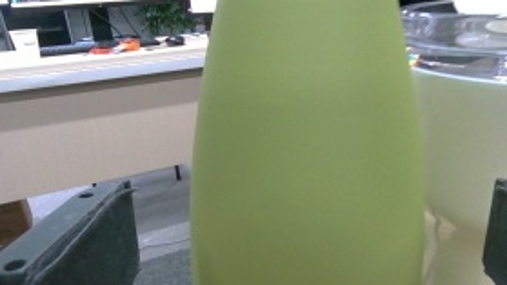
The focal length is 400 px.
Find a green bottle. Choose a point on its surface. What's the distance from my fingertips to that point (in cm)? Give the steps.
Where the fingertips would meet: at (313, 193), depth: about 11.4 cm
Green bottle: at (308, 202), depth: about 8.5 cm
Forward = object depth - fingertip depth = 8.5 - 11.4 = -2.9 cm
Right of the fingertips: about -0.4 cm
Down from the fingertips: about 0.0 cm
Total distance = sqrt(forward^2 + right^2 + down^2) = sqrt((-2.9)^2 + (-0.4)^2 + 0.0^2) = 2.9 cm
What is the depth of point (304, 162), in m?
0.08
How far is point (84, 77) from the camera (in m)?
1.21
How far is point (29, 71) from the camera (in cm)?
115.3
